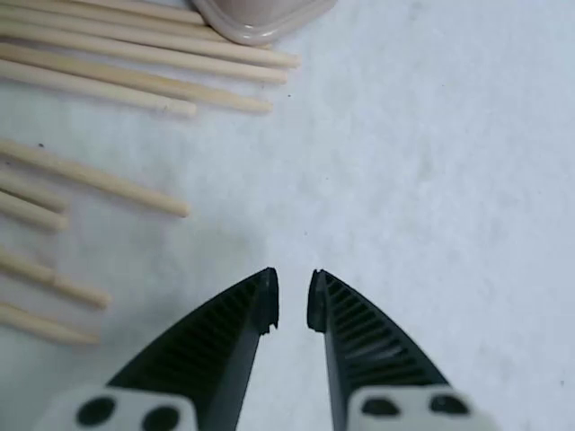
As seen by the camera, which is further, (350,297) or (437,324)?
(437,324)

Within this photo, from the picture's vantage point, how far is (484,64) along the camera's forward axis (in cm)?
27.4

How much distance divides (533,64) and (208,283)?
27.2 cm

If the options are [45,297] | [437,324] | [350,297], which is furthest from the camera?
[437,324]

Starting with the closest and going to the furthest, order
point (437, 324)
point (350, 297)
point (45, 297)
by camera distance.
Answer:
point (350, 297) < point (45, 297) < point (437, 324)

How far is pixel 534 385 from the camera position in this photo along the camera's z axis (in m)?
0.25

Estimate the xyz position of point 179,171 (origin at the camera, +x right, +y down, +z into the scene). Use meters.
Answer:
(-0.058, -0.022, 0.200)

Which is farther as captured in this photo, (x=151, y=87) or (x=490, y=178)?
(x=490, y=178)

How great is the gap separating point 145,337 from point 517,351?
0.22m

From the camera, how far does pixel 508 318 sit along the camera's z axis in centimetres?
25.3

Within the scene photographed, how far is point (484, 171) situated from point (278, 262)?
15.1 centimetres

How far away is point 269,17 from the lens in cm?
20.2

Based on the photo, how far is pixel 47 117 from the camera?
0.19 meters

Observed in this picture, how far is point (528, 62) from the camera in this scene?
0.950ft

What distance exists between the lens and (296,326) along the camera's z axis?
210 mm

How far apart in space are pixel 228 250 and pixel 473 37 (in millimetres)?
217

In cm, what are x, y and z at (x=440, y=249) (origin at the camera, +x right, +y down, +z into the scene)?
(8.7, 2.0, 24.3)

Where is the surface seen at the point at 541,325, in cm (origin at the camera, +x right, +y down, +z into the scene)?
(15.7, 7.0, 26.0)

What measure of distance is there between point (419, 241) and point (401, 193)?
31mm

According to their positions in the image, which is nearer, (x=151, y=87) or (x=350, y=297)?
(x=350, y=297)

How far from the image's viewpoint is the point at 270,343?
205 millimetres

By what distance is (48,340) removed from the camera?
17.5 cm

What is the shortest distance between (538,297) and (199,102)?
0.24m
